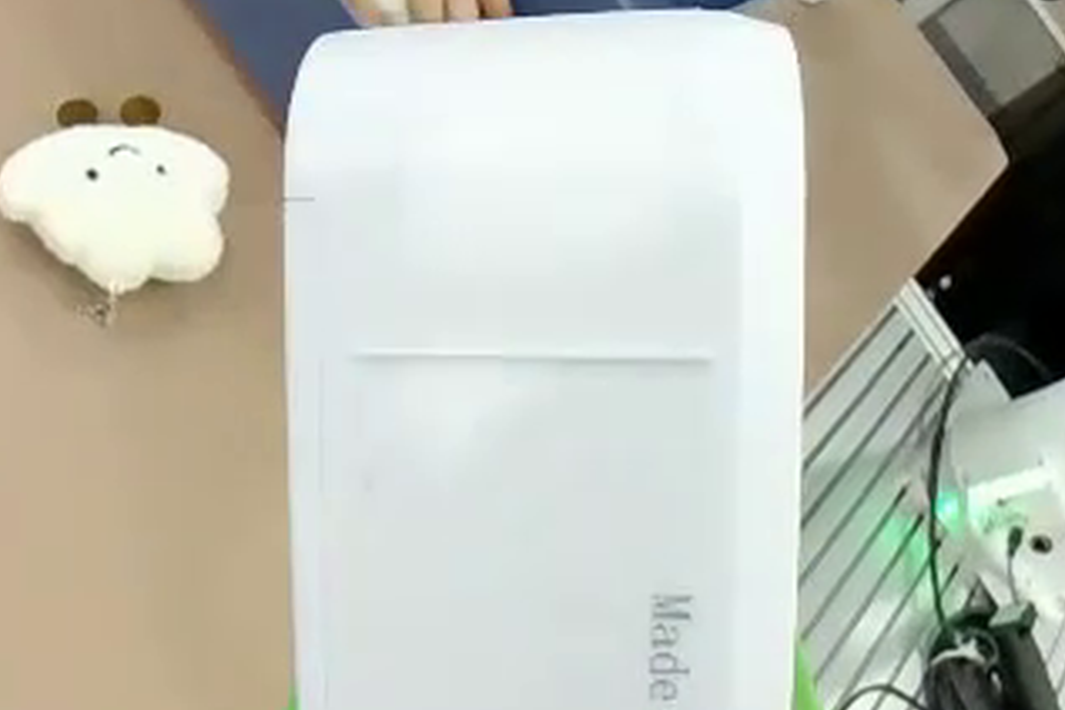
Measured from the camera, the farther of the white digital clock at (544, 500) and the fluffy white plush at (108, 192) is the fluffy white plush.
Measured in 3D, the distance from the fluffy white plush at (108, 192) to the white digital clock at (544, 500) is 433 millimetres.
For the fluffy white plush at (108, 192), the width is 94 millimetres.
